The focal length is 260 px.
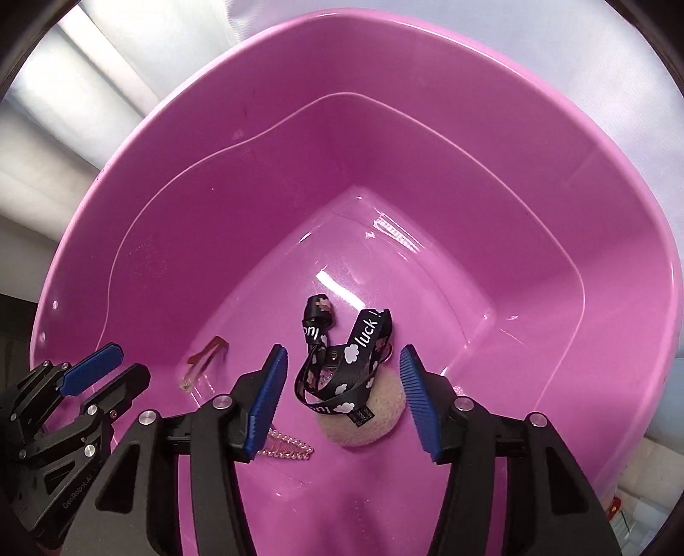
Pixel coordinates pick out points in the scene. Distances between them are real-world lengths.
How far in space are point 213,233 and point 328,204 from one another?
12.0 centimetres

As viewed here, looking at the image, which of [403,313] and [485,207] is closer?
[485,207]

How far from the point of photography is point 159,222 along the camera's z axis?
5.34 inches

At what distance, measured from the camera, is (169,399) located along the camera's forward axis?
22.8 cm

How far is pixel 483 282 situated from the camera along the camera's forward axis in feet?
0.68

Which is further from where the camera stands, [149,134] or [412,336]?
[412,336]

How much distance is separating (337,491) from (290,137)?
11.99 inches

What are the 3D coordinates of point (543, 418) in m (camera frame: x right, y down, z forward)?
(0.070, 0.044, 0.065)

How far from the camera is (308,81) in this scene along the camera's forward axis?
0.13 meters

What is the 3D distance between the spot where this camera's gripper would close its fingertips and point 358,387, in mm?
62

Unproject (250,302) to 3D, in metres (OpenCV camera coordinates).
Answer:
(-0.094, 0.010, 0.254)

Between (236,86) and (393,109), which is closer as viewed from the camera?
(236,86)

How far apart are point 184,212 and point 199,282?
0.08 meters

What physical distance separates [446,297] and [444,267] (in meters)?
0.03

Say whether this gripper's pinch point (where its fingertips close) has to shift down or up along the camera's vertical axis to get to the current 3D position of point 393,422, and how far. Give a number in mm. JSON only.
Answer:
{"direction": "down", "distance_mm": 66}

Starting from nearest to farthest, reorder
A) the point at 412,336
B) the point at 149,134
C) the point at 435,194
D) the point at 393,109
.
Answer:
the point at 149,134, the point at 393,109, the point at 435,194, the point at 412,336

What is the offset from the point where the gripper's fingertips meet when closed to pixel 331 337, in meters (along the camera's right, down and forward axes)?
(-0.013, 0.005, 0.109)

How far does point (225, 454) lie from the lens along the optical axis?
0.185 ft

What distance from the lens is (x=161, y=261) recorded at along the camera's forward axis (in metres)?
0.16

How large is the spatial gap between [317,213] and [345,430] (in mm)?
200

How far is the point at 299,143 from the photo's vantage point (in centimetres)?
17.1

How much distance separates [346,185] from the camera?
0.25 metres

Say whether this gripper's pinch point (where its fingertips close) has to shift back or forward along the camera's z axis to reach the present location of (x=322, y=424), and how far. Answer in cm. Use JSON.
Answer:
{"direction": "forward", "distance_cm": 6.3}

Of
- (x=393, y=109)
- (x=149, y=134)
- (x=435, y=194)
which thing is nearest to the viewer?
(x=149, y=134)

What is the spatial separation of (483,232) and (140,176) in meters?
0.22

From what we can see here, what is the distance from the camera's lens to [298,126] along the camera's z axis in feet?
0.52

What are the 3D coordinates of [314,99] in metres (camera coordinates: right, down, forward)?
(-0.020, -0.132, 0.145)
